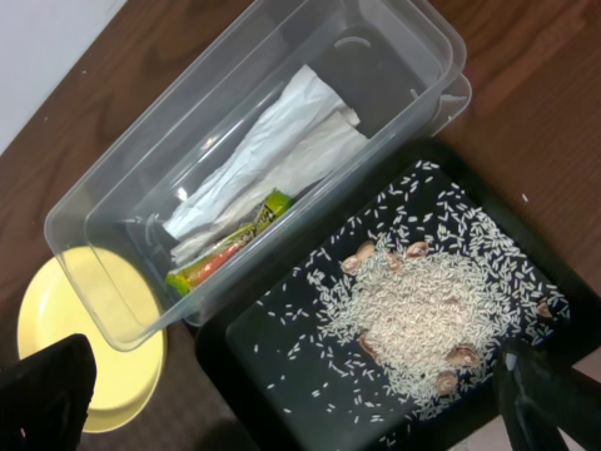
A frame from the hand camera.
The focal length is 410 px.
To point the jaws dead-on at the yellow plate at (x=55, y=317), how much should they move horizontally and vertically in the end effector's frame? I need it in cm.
Left 26.1 centimetres, down 20.8 centimetres
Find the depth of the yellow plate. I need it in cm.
~44.6 centimetres
